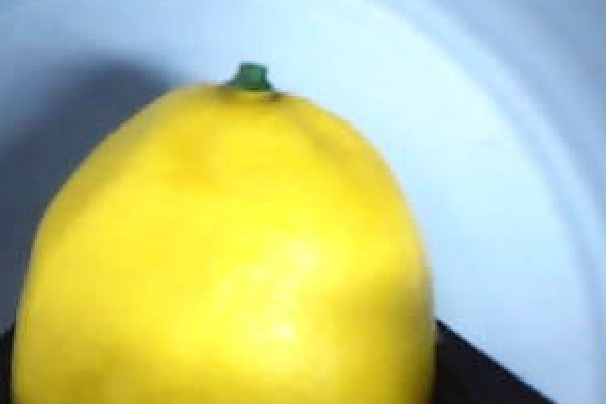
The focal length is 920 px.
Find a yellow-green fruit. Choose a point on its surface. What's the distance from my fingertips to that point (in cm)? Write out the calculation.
Where the fingertips would meet: at (225, 341), depth ≈ 13.3 cm
Yellow-green fruit: at (221, 382), depth ≈ 8.9 cm
Forward = object depth - fingertip depth = 8.9 - 13.3 = -4.4 cm
Right of the fingertips ≈ 0.0 cm
Down from the fingertips ≈ -0.5 cm
Total distance = √(forward² + right² + down²) = √((-4.4)² + 0.0² + (-0.5)²) = 4.4 cm
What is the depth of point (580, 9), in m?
0.189
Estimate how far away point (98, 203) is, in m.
0.101
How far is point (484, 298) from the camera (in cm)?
18.9
